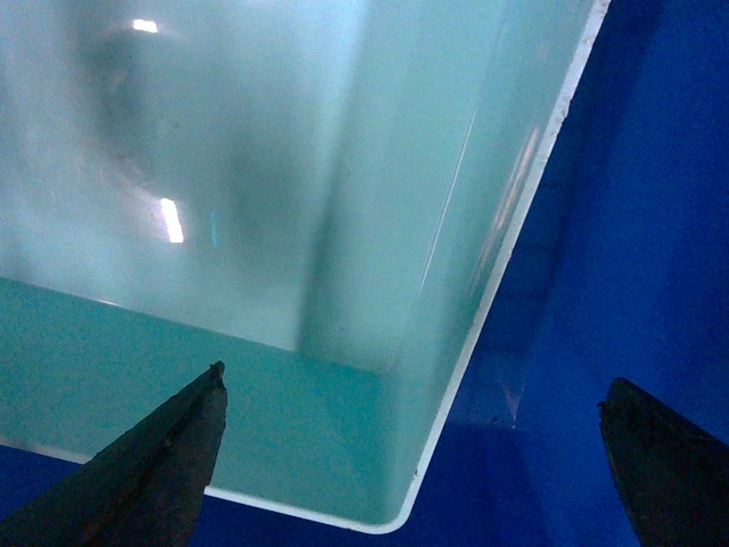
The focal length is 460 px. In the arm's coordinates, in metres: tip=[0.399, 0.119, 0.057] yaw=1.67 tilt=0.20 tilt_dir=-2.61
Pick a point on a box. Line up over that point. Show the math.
Box: at (286, 171)
Going straight down, the gripper lands at: (417, 235)
Gap right in the picture ≈ -0.066 m
Gap up in the picture ≈ 0.032 m
Picture right, in the arm's axes = (cos(yaw), sin(yaw)) = (cos(1.67), sin(1.67)) = (-0.099, 0.995)
Picture up, in the arm's axes = (-sin(yaw), cos(yaw)) = (-0.995, -0.099)
Move = gap right × picture right + gap up × picture up = -0.066 × (-0.099, 0.995) + 0.032 × (-0.995, -0.099) = (-0.025, -0.069) m
New position = tip + move = (0.399, 0.119) + (-0.025, -0.069) = (0.374, 0.050) m
Distance to move = √((-0.025)² + (-0.069)²) = 0.073 m
Lined up to begin with (within 0.02 m)? 0.073 ≥ 0.02, so no
